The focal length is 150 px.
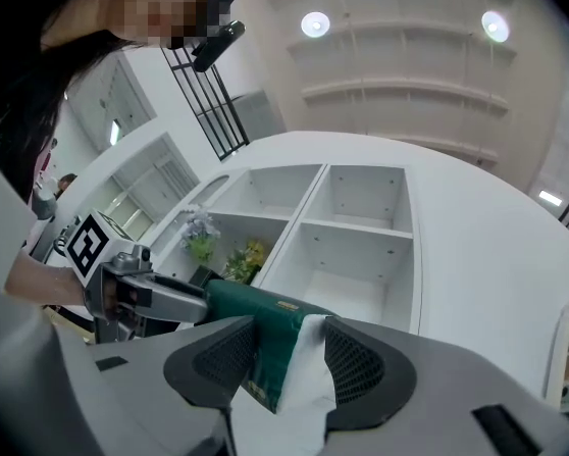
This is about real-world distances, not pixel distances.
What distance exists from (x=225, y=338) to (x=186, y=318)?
0.306ft

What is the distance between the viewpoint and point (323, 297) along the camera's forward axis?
0.468 meters

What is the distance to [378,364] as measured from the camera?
4.5cm

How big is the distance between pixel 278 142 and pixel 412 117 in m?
3.924

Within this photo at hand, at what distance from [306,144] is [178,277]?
1743 millimetres

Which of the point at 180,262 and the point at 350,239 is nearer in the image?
the point at 350,239

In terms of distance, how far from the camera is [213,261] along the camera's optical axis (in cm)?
55.2

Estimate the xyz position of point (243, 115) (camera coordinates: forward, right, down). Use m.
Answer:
(4.240, -1.326, -3.523)

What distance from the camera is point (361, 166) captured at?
0.500m

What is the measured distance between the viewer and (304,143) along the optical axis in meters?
1.705

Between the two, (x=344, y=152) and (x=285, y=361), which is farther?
(x=344, y=152)

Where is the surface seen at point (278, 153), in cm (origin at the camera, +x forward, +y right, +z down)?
(166.5, -7.0, -84.3)

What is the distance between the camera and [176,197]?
321.7 centimetres

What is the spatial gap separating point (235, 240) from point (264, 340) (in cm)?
57.3

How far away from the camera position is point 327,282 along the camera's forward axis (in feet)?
1.631

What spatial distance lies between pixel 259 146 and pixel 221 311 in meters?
2.599

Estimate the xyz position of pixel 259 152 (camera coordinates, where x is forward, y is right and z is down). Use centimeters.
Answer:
(198.8, -34.5, -102.4)

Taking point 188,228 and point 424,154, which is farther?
point 424,154

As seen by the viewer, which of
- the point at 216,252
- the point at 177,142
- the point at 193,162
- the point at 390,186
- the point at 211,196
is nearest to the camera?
the point at 390,186

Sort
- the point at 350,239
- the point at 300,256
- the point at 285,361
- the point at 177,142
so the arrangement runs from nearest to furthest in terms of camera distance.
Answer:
1. the point at 285,361
2. the point at 350,239
3. the point at 300,256
4. the point at 177,142

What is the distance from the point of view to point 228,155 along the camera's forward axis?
257.2cm

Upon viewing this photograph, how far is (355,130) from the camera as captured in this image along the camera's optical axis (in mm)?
3898

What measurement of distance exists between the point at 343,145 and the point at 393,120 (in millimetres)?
3702
